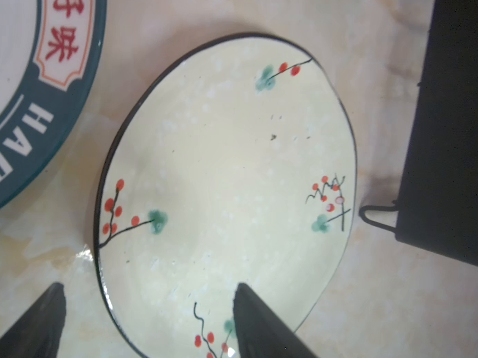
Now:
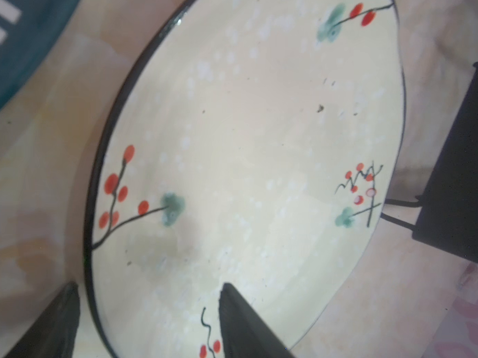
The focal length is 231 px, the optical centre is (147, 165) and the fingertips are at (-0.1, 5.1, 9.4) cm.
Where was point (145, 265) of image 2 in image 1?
[141, 264]
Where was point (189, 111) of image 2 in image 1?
[162, 152]
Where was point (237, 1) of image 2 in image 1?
[183, 82]
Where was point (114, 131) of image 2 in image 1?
[111, 171]
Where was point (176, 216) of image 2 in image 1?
[162, 226]
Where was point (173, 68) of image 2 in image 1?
[144, 127]
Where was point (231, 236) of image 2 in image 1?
[211, 242]
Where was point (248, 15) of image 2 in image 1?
[195, 86]
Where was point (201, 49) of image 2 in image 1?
[163, 112]
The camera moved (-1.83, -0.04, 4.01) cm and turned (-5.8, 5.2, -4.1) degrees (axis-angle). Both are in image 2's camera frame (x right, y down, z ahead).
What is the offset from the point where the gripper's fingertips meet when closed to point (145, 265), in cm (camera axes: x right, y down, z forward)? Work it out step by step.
Match in image 1: (141, 264)
Lens distortion: small
Without the rotation = (141, 264) rotated by (5.8, -5.2, 4.1) degrees = (114, 237)
Shift in x = 114 - 145 = -31 px
Pixels from centre = 114 - 147 = -33 px
Depth = (focal length * move right - pixels from centre * move ahead) / shift = (231 * (-1.83) - (-33) * 4.01) / (-31) = (-422.73 - (-132.33)) / (-31) = -290.4 / (-31) = 9.4 cm
Right of the camera ≈ -0.1 cm
Down from the camera ≈ 3.8 cm
Offset = (right, down, depth) - fingertips = (-0.1, 3.8, 9.4) - (-0.1, 5.1, 9.4) = (0.0, -1.3, 0.0) cm
Between the fingers? maybe
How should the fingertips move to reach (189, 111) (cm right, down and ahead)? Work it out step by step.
Match in image 1: (162, 152)
Lens distortion: small
Without the rotation = (162, 152) rotated by (5.8, -5.2, 4.1) degrees = (143, 129)
Shift in x = 143 - 189 = -46 px
Pixels from centre = 143 - 147 = -4 px
Depth = (focal length * move right - pixels from centre * move ahead) / shift = (231 * (-1.83) - (-4) * 4.01) / (-46) = (-422.73 - (-16.04)) / (-46) = -406.69 / (-46) = 8.8 cm
Right of the camera = (x - centre x) * depth / focal length = (189 - 147) * 8.8 / 231 = 1.6 cm
Down from the camera = (y - centre y) * depth / focal length = (111 - 165) * 8.8 / 231 = -2.1 cm
Offset = (right, down, depth) - fingertips = (1.6, -2.1, 8.8) - (-0.1, 5.1, 9.4) = (1.7, -7.2, -0.6) cm
Between the fingers? no
